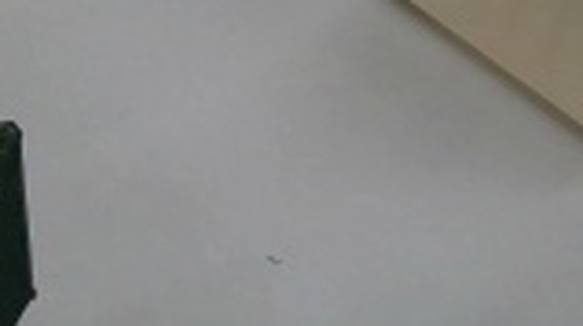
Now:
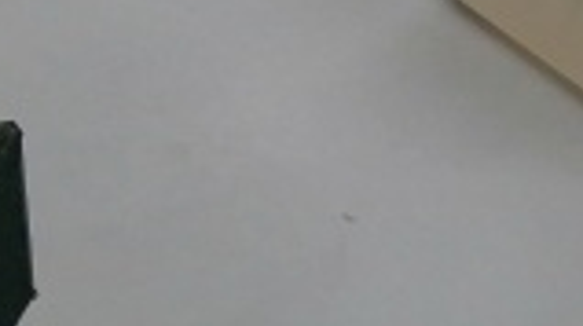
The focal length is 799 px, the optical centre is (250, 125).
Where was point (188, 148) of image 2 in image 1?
[89, 183]
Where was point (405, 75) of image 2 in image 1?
[334, 79]
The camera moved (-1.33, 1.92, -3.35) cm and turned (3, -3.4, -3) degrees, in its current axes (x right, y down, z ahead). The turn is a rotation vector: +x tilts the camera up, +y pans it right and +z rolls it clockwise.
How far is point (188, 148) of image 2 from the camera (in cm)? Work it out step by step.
In image 1: (89, 183)
Lens distortion: small
With the camera's turn undone = (89, 183) rotated by (-3, 3.4, 3) degrees = (133, 217)
Parallax in y = 217 - 148 = 69 px
Pixels from centre = 217 - 125 = 92 px
Depth = (focal length · move down - pixels from centre · move ahead) / parallax = (799 · 1.92 - 92 · (-3.35)) / 69 = (1534.08 - (-308.2)) / 69 = 1842.28 / 69 = 26.7 cm
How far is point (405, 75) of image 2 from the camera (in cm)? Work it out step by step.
In image 1: (334, 79)
Lens distortion: small
With the camera's turn undone = (334, 79) rotated by (-3, 3.4, 3) degrees = (383, 126)
Parallax in y = 126 - 75 = 51 px
Pixels from centre = 126 - 125 = 1 px
Depth = (focal length · move down - pixels from centre · move ahead) / parallax = (799 · 1.92 - 1 · (-3.35)) / 51 = (1534.08 - (-3.35)) / 51 = 1537.43 / 51 = 30.1 cm
